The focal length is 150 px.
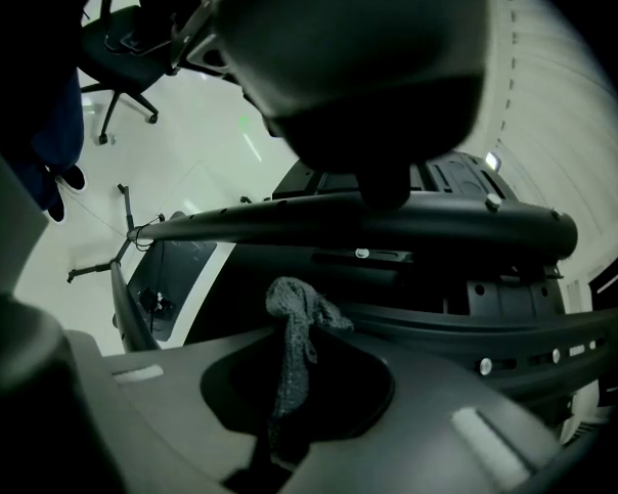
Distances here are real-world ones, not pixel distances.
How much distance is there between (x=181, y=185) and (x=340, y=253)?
4.350ft

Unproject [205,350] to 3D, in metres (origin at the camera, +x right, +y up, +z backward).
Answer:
(-0.045, -0.046, -0.052)

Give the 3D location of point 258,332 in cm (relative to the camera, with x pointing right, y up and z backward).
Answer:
(-2.9, -5.1, -8.1)

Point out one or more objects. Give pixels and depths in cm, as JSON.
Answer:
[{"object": "grey cloth", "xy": [295, 332], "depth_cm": 9.0}, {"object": "stand pole", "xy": [385, 227], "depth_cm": 11.2}]

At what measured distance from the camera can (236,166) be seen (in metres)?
1.37

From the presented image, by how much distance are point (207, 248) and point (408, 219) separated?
0.70m

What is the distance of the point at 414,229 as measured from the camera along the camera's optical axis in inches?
4.09

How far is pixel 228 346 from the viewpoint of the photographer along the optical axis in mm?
60

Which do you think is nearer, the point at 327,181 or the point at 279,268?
the point at 279,268

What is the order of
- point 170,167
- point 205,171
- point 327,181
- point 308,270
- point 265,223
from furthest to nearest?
point 205,171 > point 170,167 > point 327,181 > point 308,270 > point 265,223

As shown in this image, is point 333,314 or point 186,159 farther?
point 186,159

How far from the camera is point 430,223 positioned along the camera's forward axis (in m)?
0.10

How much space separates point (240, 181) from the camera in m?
1.43

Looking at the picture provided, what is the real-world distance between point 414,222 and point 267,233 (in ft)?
0.45

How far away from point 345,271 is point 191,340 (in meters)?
0.27

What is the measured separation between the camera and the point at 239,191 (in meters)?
1.44

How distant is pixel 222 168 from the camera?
4.036 ft

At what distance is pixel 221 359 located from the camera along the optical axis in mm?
49
